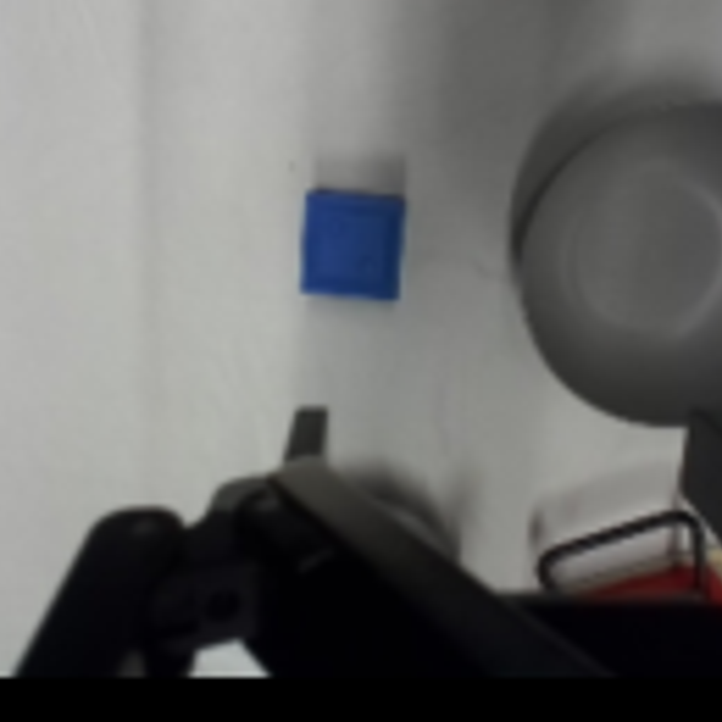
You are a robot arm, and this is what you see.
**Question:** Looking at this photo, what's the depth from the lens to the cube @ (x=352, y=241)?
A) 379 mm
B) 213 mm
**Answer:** A) 379 mm

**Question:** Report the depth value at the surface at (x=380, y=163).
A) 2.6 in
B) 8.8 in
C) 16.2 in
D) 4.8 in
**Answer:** C) 16.2 in

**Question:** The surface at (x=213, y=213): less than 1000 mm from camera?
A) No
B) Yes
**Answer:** B) Yes

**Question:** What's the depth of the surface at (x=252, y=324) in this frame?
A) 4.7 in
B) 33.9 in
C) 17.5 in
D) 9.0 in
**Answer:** C) 17.5 in

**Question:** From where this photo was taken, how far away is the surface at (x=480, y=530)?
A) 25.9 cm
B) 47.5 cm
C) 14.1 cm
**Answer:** B) 47.5 cm

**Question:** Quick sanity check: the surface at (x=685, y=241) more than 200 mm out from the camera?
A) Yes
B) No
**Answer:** A) Yes

